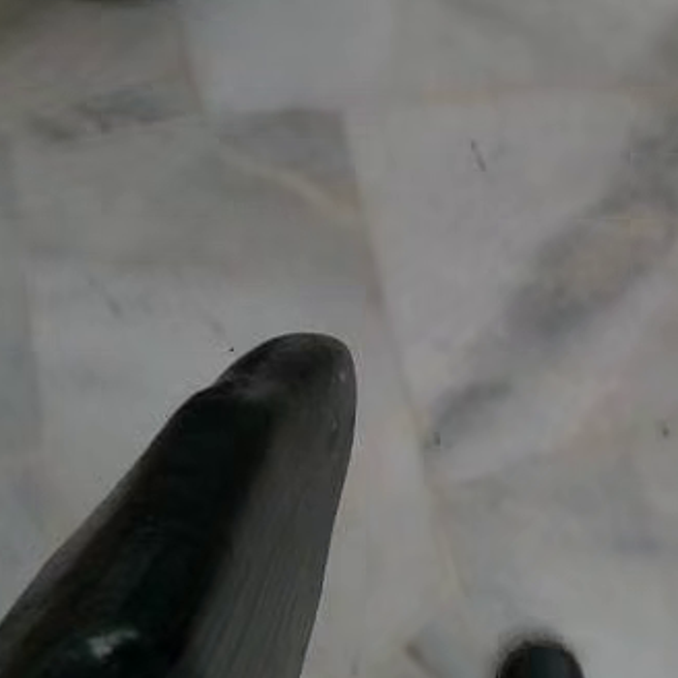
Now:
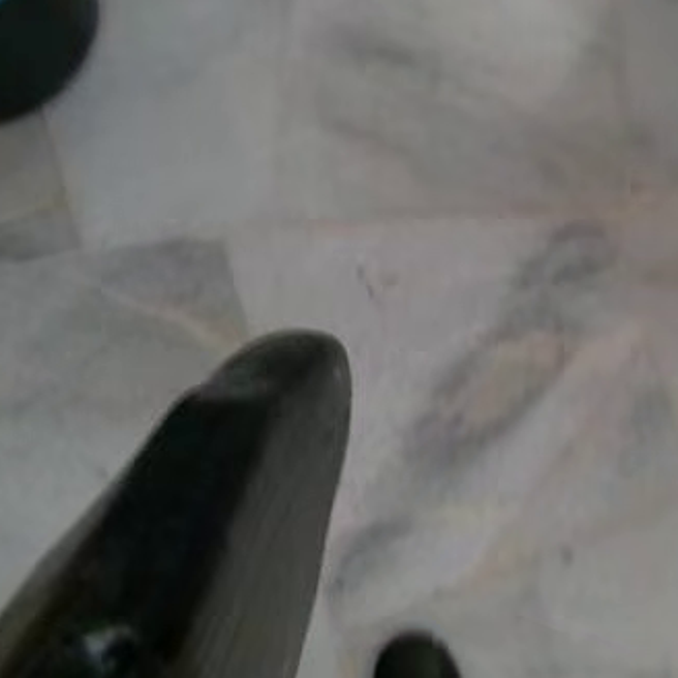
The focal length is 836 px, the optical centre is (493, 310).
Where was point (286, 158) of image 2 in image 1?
[406, 32]
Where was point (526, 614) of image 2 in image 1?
[622, 486]
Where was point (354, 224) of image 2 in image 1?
[470, 97]
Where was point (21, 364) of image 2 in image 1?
[144, 219]
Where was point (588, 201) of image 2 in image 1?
out of view
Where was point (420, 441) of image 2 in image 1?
[524, 309]
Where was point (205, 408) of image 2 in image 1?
on the gripper
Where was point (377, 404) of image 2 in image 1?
[483, 271]
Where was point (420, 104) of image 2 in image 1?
out of view
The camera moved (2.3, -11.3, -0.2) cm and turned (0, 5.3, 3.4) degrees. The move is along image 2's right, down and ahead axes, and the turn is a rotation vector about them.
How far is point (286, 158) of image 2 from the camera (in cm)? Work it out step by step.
Same point in image 1: (406, 32)
Lens distortion: small
Corrected for the turn = (406, 32) rotated by (0, -5.3, -3.4) degrees = (310, 36)
Disparity in y = 36 − 158 = -122 px
Pixels from centre = 36 − 310 = -274 px
Depth = (focal length × move down − pixels from centre × move ahead) ÷ disparity = (836 × (-11.3) − (-274) × (-0.2)) ÷ (-122) = (-9446.8 − 54.8) ÷ (-122) = -9501.6 ÷ (-122) = 77.9 cm
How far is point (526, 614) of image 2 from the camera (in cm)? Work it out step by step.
Same point in image 1: (622, 486)
Lens distortion: small
Corrected for the turn = (622, 486) rotated by (0, -5.3, -3.4) degrees = (554, 479)
Disparity in y = 479 − 614 = -135 px
Pixels from centre = 479 − 310 = 169 px
Depth = (focal length × move down − pixels from centre × move ahead) ÷ disparity = (836 × (-11.3) − 169 × (-0.2)) ÷ (-135) = (-9446.8 − (-33.8)) ÷ (-135) = -9413 ÷ (-135) = 69.7 cm
